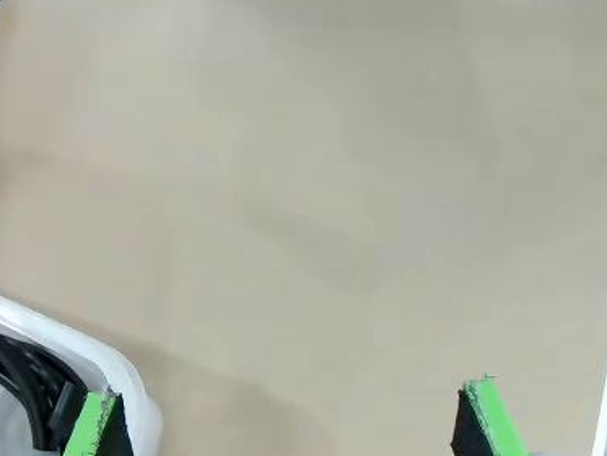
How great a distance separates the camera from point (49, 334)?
278mm

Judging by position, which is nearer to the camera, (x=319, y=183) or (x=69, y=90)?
(x=319, y=183)

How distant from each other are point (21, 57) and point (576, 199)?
49.0 centimetres

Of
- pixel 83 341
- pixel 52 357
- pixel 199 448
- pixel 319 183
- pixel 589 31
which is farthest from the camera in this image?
pixel 589 31

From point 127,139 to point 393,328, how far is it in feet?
0.81

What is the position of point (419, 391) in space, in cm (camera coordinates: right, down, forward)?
(7.4, 10.4, 36.1)

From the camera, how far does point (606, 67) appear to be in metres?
0.44

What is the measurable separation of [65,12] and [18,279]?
263mm

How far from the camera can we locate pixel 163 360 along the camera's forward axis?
382 millimetres

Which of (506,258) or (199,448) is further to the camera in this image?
(506,258)

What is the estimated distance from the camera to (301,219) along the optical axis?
16.16 inches

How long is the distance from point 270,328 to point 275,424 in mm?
63

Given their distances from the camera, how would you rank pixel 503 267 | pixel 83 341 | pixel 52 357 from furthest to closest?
pixel 503 267, pixel 52 357, pixel 83 341

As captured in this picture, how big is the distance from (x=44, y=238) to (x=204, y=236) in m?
0.13

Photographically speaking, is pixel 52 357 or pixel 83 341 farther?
pixel 52 357

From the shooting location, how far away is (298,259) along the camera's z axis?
15.73 inches

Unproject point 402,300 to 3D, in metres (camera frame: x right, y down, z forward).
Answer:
(0.066, 0.048, 0.384)

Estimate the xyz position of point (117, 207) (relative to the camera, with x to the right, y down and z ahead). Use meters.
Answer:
(-0.138, -0.016, 0.426)

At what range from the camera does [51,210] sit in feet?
1.42

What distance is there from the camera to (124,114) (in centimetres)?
45.6

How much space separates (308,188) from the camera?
41.8 cm

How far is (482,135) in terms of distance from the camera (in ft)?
1.39

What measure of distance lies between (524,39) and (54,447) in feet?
1.51
